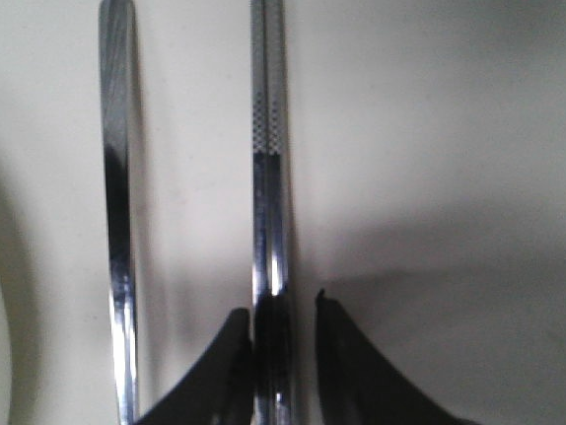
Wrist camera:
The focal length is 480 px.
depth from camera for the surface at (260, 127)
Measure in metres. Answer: 0.125 m
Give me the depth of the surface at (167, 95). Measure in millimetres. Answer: 132 mm
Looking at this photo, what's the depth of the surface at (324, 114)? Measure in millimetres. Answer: 123 mm
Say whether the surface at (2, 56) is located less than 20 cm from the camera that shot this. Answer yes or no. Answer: yes
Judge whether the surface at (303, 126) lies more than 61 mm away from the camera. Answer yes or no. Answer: yes
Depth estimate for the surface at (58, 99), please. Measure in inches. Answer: 5.4 in
